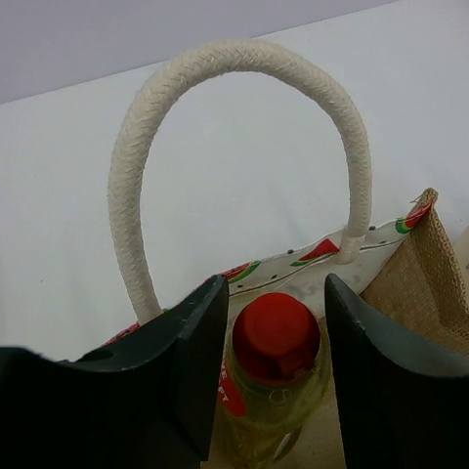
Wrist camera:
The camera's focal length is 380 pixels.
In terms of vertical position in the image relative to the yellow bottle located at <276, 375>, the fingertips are further up.
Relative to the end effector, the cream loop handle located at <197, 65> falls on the left.
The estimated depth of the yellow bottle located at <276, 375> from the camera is 0.12m.
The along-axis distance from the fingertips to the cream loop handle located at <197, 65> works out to 0.02m.
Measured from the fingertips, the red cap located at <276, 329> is 0.03m away.
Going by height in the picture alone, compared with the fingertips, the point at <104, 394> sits lower.
